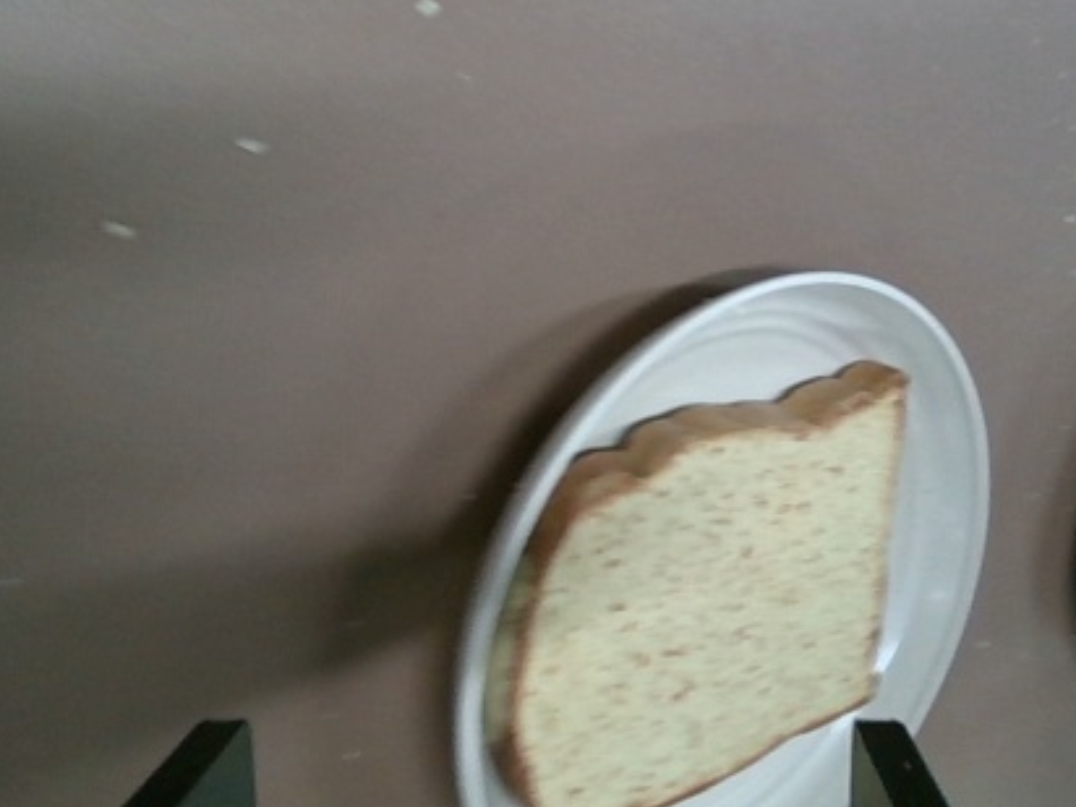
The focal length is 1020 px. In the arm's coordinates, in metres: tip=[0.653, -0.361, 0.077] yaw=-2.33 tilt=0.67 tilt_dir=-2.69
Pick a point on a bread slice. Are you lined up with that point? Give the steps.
Bread slice: at (696, 607)
Going straight down, the gripper lands at: (346, 541)
Gap right in the image ~ 0.087 m
Gap up in the image ~ -0.041 m
Image right, in the arm's axes = (cos(yaw), sin(yaw)) = (cos(-2.33), sin(-2.33)) = (-0.688, -0.725)
Image up, in the arm's axes = (-sin(yaw), cos(yaw)) = (0.725, -0.688)
Move = gap right * image right + gap up * image up = 0.087 * (-0.688, -0.725) + (-0.041) * (0.725, -0.688) = (-0.090, -0.035) m
Goal = tip + move = (0.653, -0.361) + (-0.090, -0.035) = (0.563, -0.396) m
Distance to move = sqrt((-0.090)**2 + (-0.035)**2) = 0.097 m
Lined up (within 0.02 m)? 0.097 >= 0.02, so no
